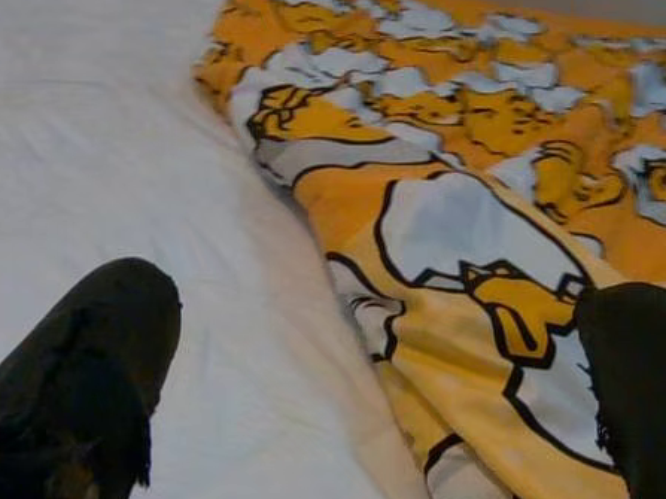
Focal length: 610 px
<question>For this image, determine the depth of the point at <511, 212>. (in metres)</question>
<answer>~0.411 meters</answer>
<question>Find how much deeper the point at <257, 341> is than the point at <492, 438> in this image. (in metres)</question>
<answer>~0.088 meters</answer>
<question>Which would the camera see as farther away: the point at <237, 79> or the point at <60, 396>?</question>
<answer>the point at <237, 79></answer>
<question>Okay, the point at <373, 298> versus the point at <473, 14>: which one's closer to the camera?</question>
<answer>the point at <373, 298></answer>
